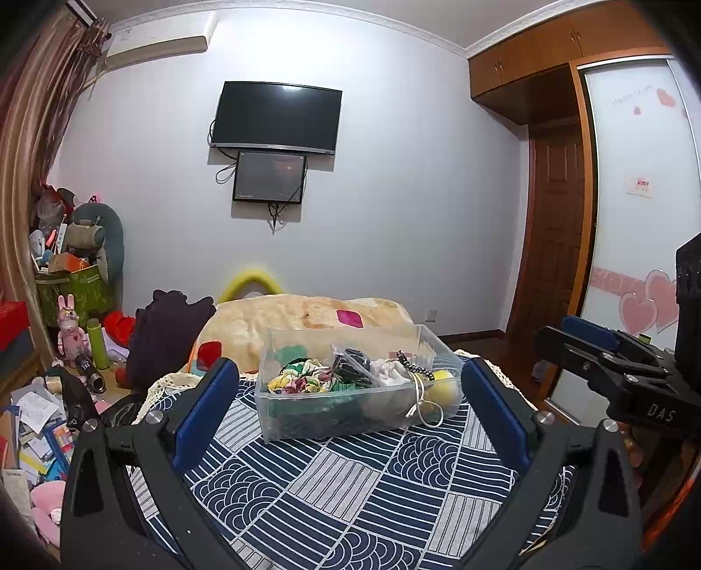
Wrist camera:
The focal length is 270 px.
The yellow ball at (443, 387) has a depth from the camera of 0.29 m.
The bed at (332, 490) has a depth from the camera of 0.21 m.
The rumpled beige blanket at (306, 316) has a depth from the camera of 0.83 m.
